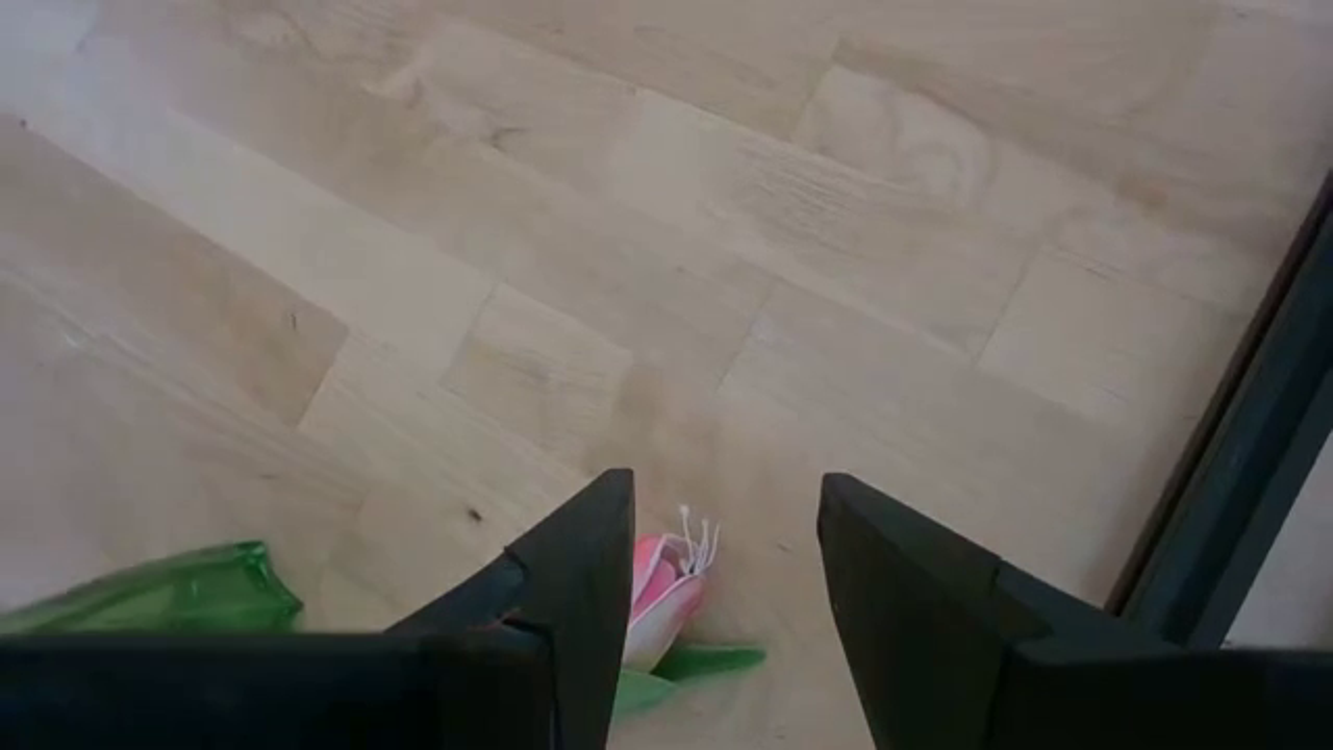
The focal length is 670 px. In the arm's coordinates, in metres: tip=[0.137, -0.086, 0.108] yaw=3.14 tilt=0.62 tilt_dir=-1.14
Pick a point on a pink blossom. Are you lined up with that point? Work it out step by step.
Pink blossom: pixel (657, 594)
Spot straight below the gripper: (806, 502)
Offset right in the image ≈ -0.043 m
Offset up in the image ≈ -0.028 m
Image right, in the arm's axes = (cos(yaw), sin(yaw)) = (cos(3.14), sin(3.14)) = (-1.000, 0.002)
Image up, in the arm's axes = (-sin(yaw), cos(yaw)) = (-0.002, -1.000)
Move = offset right × image right + offset up × image up = -0.043 × (-1.000, 0.002) + (-0.028) × (-0.002, -1.000) = (0.043, 0.028) m
New position = tip + move = (0.137, -0.086) + (0.043, 0.028) = (0.180, -0.058) m
Length of the move = √(0.043² + 0.028²) = 0.051 m
Lined up (within 0.02 m)? 0.051 ≥ 0.02, so no
